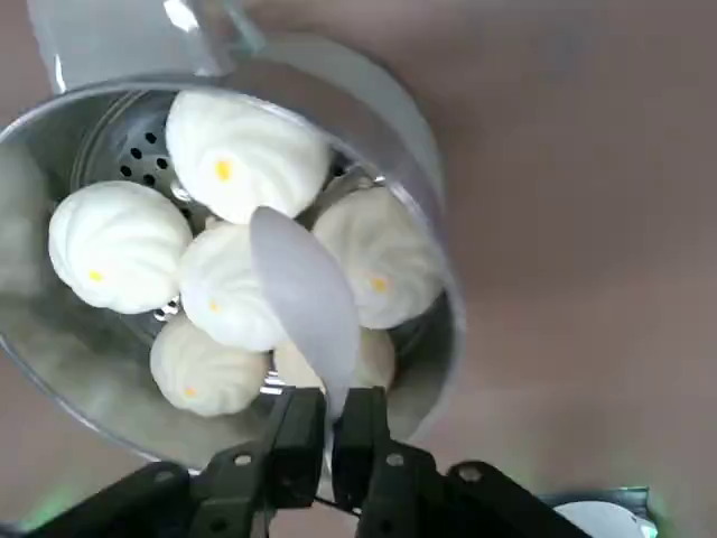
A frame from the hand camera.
Which one is farther, camera-wise: the point at <396, 163> or the point at <636, 371>?
Answer:
The point at <636, 371>
The point at <333, 46> — depth, in centimetres?
Answer:
Roughly 28.5 centimeters
Depth of the point at <325, 513> from the viewer, in centimetres?
Answer:
Roughly 67.7 centimeters
depth of the point at <165, 350>
Measure in centimetres.
Answer:
Roughly 27.5 centimeters
How far into the scene is the point at <28, 219>, counting from the camera, in centimetres?
Answer:
Roughly 23.6 centimeters
